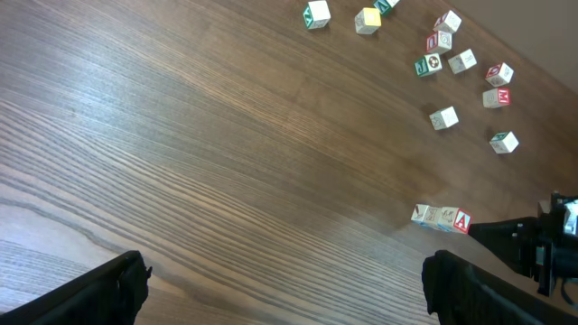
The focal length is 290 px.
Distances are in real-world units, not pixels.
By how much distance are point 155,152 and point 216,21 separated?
214 mm

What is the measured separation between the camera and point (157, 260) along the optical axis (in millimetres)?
390

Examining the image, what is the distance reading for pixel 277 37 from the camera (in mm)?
463

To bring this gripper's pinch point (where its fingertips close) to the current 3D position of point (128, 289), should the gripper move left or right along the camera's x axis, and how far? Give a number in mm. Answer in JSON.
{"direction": "left", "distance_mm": 46}

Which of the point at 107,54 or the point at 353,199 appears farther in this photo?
the point at 353,199

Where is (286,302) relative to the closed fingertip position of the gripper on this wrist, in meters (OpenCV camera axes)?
(-0.003, 0.174, 0.339)

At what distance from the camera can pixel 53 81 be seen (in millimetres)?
371

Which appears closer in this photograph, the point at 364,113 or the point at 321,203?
the point at 321,203

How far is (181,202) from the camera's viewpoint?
404mm

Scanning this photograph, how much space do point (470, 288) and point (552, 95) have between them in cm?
79.0

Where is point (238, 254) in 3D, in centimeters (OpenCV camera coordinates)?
(-7.2, 13.0, 42.0)

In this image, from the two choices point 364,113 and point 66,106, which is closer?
point 66,106

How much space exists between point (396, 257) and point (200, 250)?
318 millimetres

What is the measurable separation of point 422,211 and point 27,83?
23.23 inches

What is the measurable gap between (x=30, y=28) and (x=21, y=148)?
0.15 m

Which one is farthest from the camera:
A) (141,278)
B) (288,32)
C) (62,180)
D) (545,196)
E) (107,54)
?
(545,196)

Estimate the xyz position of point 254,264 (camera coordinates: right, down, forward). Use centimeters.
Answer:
(-5.1, 14.8, 42.5)

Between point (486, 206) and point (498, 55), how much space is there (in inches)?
12.27

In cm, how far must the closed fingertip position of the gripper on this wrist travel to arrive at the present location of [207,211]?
33.9

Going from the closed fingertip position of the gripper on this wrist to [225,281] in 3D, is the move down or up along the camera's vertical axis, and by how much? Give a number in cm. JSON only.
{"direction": "down", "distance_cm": 13.3}

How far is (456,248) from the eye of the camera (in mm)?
529

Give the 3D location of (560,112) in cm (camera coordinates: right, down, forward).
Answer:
(59.5, -11.2, 63.7)

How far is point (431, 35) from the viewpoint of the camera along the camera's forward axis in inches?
20.99

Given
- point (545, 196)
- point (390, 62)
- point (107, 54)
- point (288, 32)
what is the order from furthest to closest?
point (545, 196) → point (390, 62) → point (288, 32) → point (107, 54)

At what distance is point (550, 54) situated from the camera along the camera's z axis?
59.4 cm

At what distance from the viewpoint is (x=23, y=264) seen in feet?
1.15

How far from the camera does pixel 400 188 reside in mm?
505
